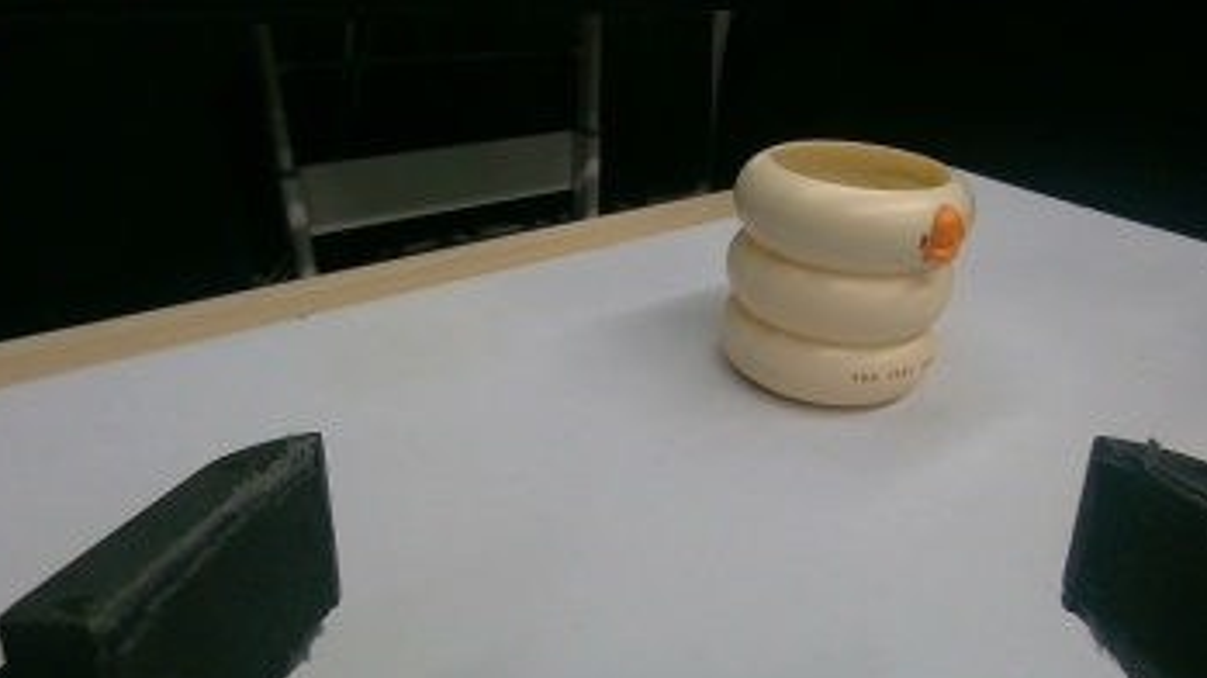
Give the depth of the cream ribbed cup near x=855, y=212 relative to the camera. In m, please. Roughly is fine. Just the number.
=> 0.29
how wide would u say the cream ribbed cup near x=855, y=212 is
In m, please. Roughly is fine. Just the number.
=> 0.10
